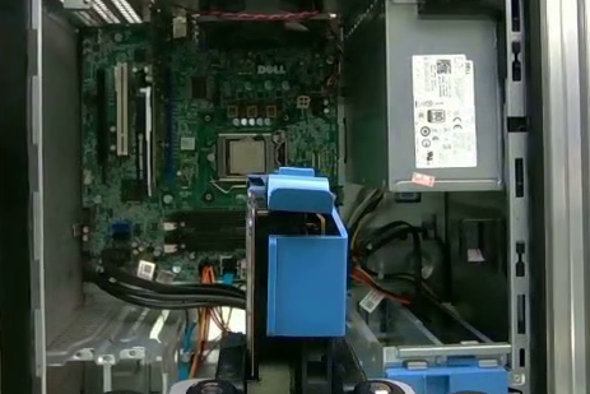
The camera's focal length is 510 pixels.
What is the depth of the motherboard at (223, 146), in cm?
48.4
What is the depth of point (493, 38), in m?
0.347
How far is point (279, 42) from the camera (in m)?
0.423
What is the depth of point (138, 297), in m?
0.407
